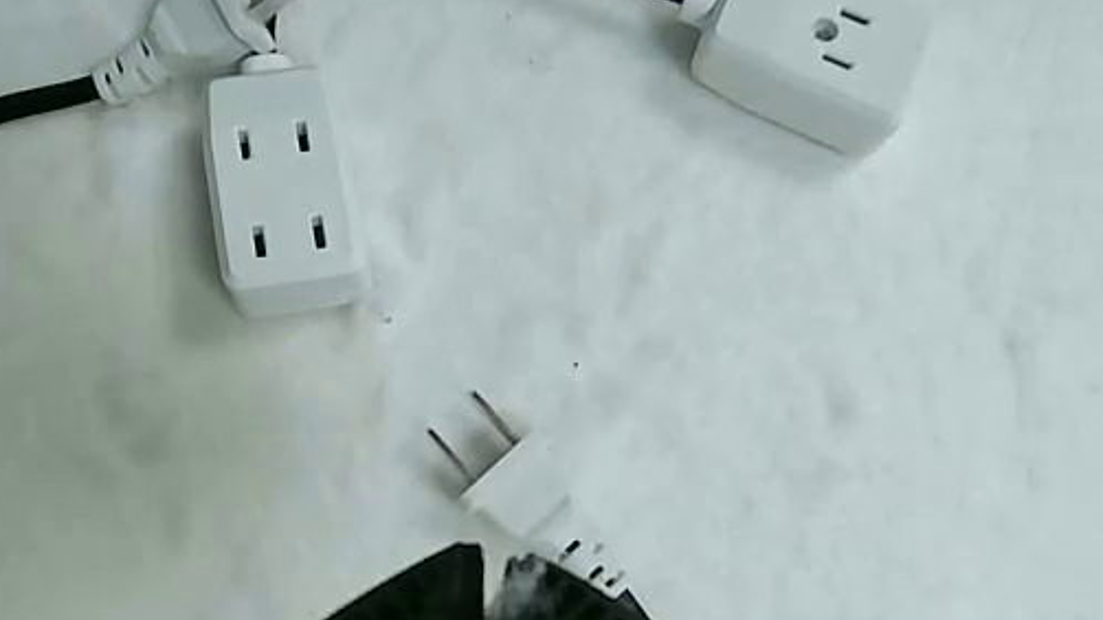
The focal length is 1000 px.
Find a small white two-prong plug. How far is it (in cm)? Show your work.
Location: (521, 493)
Edge pixels: (511, 535), (562, 455)
Span in the image = √((562 - 511)² + (535 - 455)²) = 95 px
Physical span ≈ 2.1 cm
Depth = focal length · physical span / span in the image = 1000 · 2.1 / 95 = 22.1 cm
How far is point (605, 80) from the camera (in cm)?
23.4
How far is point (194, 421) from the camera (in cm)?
21.4
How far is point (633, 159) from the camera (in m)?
0.23
